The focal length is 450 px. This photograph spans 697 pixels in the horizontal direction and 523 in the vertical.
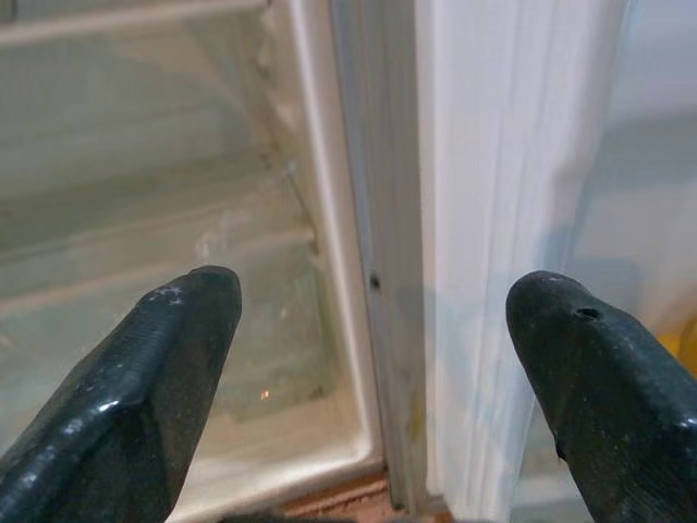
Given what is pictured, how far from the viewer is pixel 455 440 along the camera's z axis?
283 mm

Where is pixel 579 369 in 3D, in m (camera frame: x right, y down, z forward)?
(0.038, 0.018, 0.073)

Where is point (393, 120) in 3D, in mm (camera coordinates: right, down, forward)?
(18, -58, 186)

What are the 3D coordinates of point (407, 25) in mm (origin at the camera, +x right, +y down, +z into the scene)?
(20, -83, 156)

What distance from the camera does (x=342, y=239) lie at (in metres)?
0.24

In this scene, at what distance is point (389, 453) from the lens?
1.163 ft

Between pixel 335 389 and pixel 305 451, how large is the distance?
0.243 ft

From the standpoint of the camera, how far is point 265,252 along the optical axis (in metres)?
0.37

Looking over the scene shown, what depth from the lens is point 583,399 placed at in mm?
72

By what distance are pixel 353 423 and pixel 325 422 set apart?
0.103 ft

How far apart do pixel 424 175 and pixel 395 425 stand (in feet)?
0.70

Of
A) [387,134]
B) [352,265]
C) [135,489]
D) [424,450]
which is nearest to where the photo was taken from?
[135,489]

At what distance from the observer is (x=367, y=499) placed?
1.430 feet

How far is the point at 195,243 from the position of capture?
1.256 ft

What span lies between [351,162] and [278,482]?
0.34 metres

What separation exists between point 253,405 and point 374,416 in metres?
0.17

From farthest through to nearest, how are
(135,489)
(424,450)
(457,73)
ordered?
(424,450) → (457,73) → (135,489)

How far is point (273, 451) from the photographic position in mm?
445

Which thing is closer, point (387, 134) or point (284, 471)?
point (387, 134)

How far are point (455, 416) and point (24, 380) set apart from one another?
1.209 ft

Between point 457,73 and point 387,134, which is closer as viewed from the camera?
point 457,73

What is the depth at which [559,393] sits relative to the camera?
8.0 cm

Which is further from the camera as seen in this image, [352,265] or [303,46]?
[352,265]
